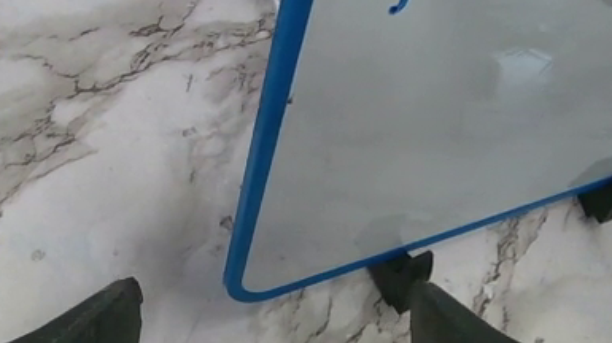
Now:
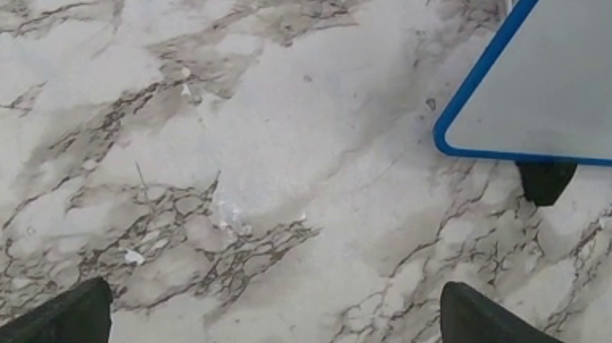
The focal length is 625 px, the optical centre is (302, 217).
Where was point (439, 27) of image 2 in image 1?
[213, 115]
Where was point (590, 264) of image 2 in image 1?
out of view
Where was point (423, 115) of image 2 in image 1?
[220, 243]
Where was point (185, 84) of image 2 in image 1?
out of view
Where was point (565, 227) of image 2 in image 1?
hidden
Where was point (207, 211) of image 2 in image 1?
out of view
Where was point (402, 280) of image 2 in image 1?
out of view
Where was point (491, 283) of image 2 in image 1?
out of view
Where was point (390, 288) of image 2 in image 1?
out of view
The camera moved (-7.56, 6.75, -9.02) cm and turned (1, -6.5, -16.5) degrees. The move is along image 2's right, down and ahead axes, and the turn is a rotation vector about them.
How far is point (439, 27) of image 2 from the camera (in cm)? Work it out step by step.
Same point in image 1: (213, 115)
Lens distortion: small
Corrected for the turn = (213, 115) rotated by (-1, 6.5, 16.5) degrees = (314, 116)
Parallax in x = 314 - 439 = -125 px
Pixels from centre = 314 - 302 = 12 px
Depth = (focal length * move right - pixels from centre * move ahead) / parallax = (625 * (-7.56) - 12 * (-9.02)) / (-125) = (-4725 - (-108.24)) / (-125) = -4616.76 / (-125) = 36.9 cm
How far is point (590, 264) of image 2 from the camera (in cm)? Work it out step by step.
Same point in image 1: out of view, so can't triangulate
Estimated depth ≈ 37.4 cm
